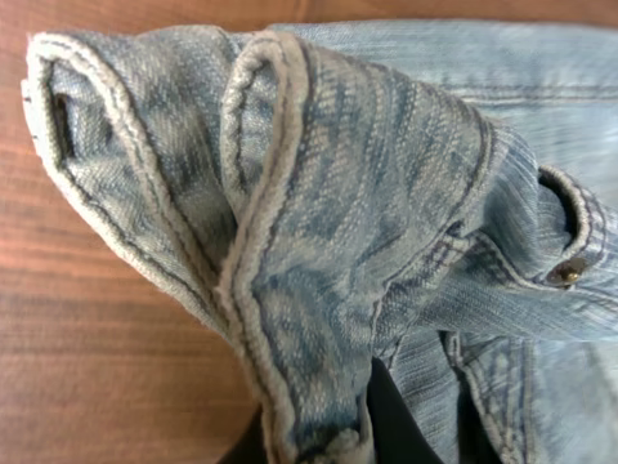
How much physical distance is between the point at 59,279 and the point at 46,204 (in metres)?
0.021

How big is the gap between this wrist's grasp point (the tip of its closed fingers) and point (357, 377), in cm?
1.7

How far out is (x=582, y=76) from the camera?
0.173 metres

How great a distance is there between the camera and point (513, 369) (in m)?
0.174

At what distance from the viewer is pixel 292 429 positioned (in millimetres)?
67

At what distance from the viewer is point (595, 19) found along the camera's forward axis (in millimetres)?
170

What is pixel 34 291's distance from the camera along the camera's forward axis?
0.378 ft

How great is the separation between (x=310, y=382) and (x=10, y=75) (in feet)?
0.326

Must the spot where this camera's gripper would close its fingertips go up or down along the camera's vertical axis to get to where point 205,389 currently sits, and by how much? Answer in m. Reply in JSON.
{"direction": "down", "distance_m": 0.018}

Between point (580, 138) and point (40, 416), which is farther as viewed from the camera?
point (580, 138)

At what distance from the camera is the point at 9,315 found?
0.114 metres

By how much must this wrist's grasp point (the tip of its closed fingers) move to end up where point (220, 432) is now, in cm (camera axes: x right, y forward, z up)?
(-3.6, 5.1, -3.6)

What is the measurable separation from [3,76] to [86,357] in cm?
7.7

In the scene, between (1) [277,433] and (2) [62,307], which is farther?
(2) [62,307]

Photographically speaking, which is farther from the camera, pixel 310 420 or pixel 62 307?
pixel 62 307

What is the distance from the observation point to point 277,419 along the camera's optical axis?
0.067 meters

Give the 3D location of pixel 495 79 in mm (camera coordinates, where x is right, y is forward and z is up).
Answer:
(74, 161, 61)

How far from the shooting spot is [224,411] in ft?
0.477

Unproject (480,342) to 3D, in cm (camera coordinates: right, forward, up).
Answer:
(6.9, 16.4, -4.4)

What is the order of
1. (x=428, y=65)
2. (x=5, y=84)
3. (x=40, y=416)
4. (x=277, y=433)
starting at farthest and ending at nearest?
1. (x=428, y=65)
2. (x=40, y=416)
3. (x=5, y=84)
4. (x=277, y=433)

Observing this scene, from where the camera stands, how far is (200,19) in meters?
0.114

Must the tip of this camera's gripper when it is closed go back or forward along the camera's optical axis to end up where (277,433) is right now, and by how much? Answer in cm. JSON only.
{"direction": "back", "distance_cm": 3.2}

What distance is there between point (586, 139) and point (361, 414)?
17.3cm

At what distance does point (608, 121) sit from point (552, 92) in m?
0.036

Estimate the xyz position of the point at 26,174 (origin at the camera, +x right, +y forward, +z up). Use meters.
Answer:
(-0.071, 0.109, 0.014)

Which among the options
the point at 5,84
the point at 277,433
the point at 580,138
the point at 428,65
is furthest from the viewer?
the point at 580,138

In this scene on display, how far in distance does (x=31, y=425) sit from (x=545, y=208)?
172 mm
